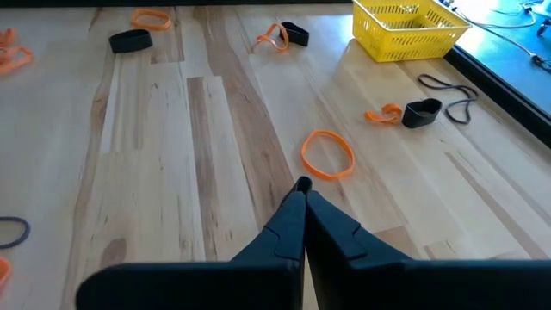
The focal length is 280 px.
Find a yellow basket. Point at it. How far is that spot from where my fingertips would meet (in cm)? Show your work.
Where the fingertips would meet: at (308, 203), depth: about 10.9 cm
Yellow basket: at (410, 31), depth: about 38.8 cm
Forward = object depth - fingertip depth = 38.8 - 10.9 = 27.9 cm
Right of the fingertips: about 16.9 cm
Down from the fingertips: about -19.2 cm
Straight-line distance = sqrt(forward^2 + right^2 + down^2) = sqrt(27.9^2 + 16.9^2 + (-19.2)^2) = 37.9 cm
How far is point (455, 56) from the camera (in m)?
0.435
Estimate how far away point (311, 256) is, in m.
0.087
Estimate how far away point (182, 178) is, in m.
0.255
